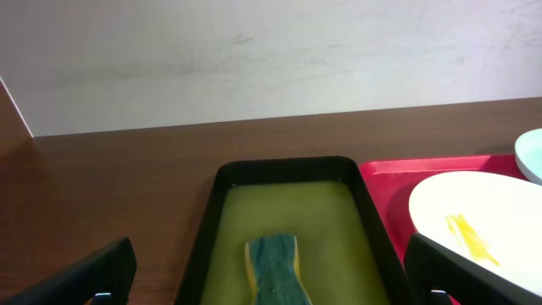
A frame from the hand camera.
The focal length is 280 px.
Which way is the tray near <392, 176> from the fingertips, left or right, and how far? No need to be exact.
=> right by 17 centimeters
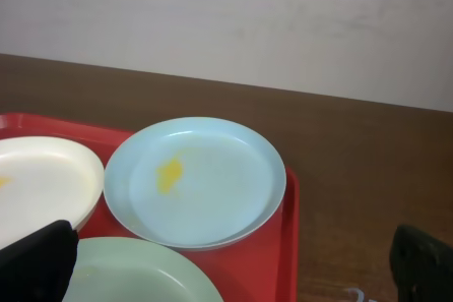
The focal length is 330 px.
Which way is the plate near <129, 269> from the fingertips, left or right, and how far? No need to be exact.
=> left by 8 centimeters
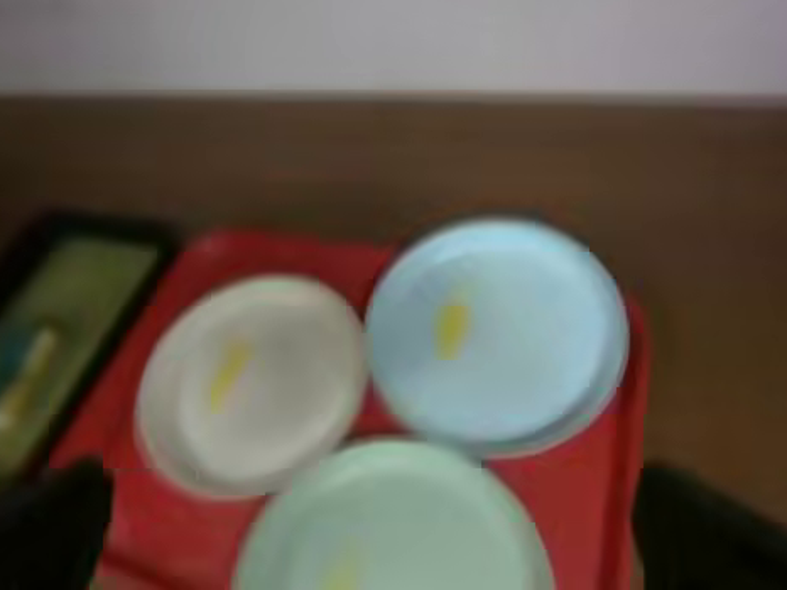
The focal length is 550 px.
Which way is the tray near <176, 533> from the fingertips, left or right, and how far? No need to be exact.
=> left by 14 centimeters
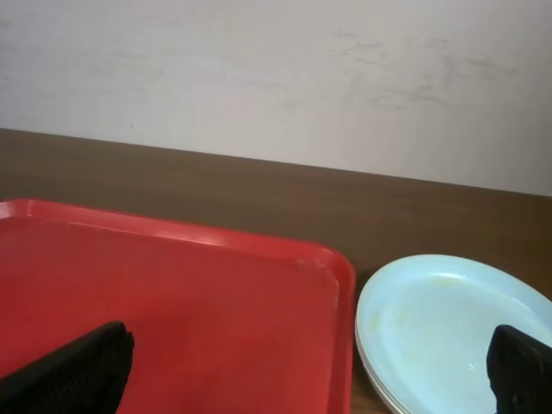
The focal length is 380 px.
Which way is the tray near <231, 299> from the fingertips, left or right, and how far? No need to be exact.
=> left by 7 centimeters
